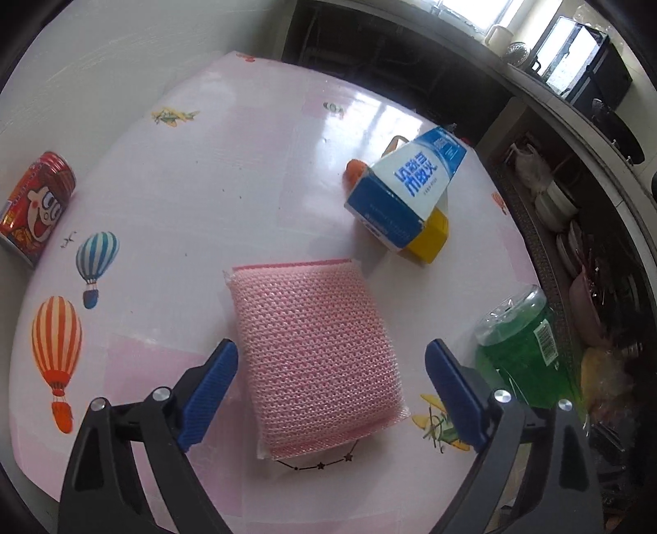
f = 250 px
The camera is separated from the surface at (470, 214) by 10.8in.
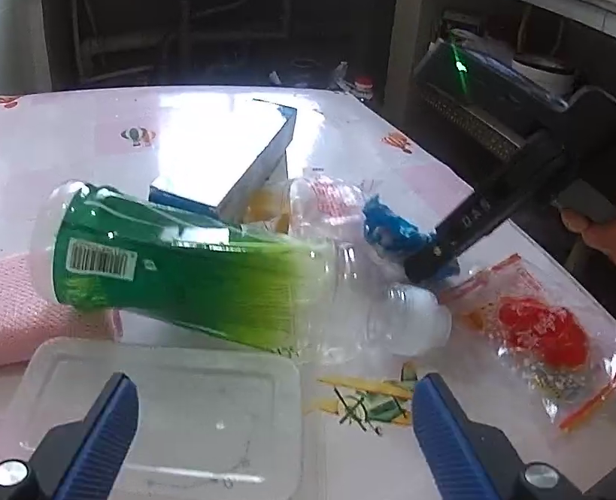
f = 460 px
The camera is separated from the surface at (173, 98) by 21.7in.
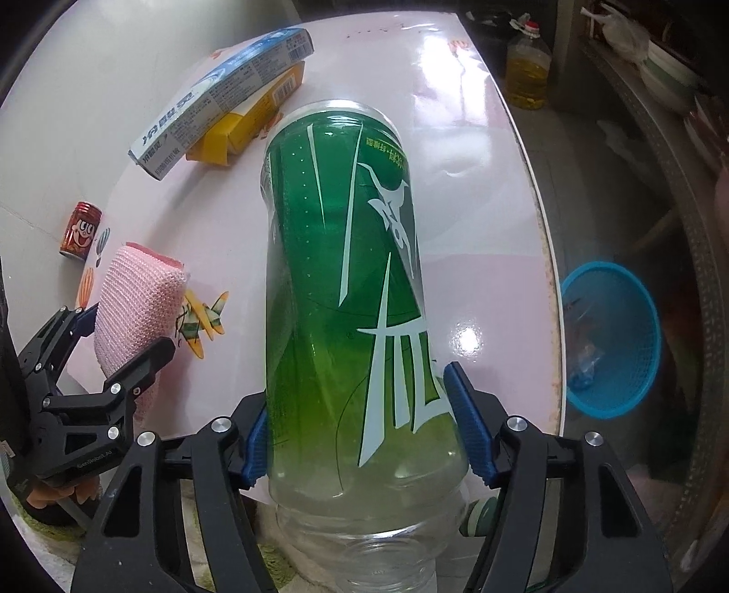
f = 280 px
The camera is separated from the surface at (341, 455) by 2.6in.
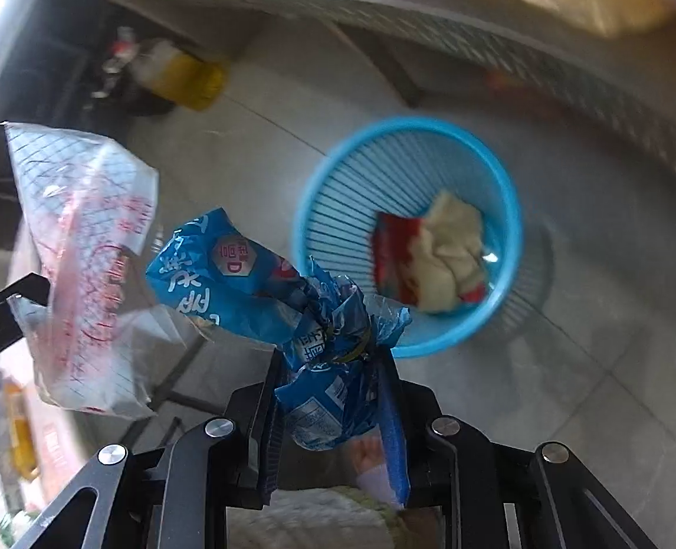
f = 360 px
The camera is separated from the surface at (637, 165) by 14.1in.
